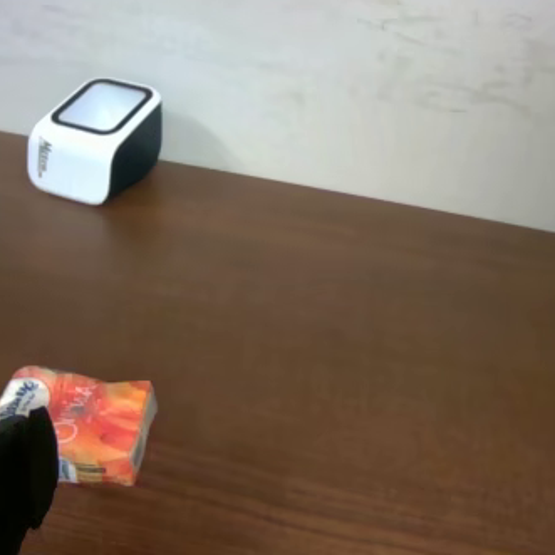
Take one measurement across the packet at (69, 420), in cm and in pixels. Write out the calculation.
Physical size ≈ 5.3 cm
Endpoints: (62, 479), (76, 374)
Apparent size = √((76 − 62)² + (479 − 374)²) = 106 px
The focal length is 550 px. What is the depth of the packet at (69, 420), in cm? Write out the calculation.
Distance = focal length × physical size / apparent size = 550 × 5.3 / 106 = 27.5 cm
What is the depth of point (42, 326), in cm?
36.5
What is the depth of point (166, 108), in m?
0.61
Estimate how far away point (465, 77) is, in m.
0.56
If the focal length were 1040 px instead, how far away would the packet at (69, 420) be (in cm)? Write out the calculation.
Distance = focal length × physical size / apparent size = 1040 × 5.3 / 106 = 52.0 cm
